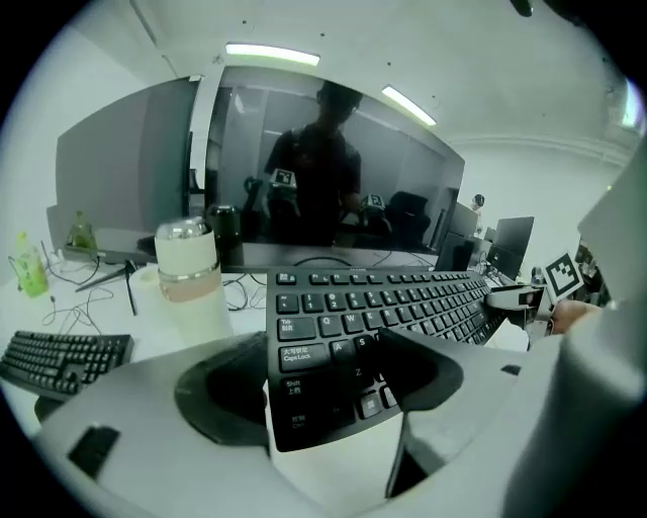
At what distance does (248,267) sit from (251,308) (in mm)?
105

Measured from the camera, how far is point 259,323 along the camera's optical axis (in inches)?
11.31

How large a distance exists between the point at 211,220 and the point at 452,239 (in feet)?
2.766

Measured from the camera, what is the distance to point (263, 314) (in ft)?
1.028

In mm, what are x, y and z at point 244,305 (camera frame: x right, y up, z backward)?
(-189, -110, -323)

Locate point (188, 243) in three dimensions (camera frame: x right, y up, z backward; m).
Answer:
(-0.143, 0.015, -0.128)

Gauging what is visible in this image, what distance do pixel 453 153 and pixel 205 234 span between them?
1.887 ft

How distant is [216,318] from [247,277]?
0.875ft

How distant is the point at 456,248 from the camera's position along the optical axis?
1.908ft

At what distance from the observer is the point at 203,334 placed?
15.8 cm

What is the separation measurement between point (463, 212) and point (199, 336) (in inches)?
59.23

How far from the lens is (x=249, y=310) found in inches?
12.38

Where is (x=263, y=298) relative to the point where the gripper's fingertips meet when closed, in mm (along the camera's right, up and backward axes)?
(-163, -50, -249)

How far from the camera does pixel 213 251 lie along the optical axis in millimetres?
170

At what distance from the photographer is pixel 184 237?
124 millimetres

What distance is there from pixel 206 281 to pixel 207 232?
2.33 inches

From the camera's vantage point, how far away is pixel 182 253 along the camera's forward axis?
0.125m

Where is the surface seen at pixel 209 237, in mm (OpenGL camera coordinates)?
(-138, 24, -157)

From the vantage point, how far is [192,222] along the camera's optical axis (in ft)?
0.455
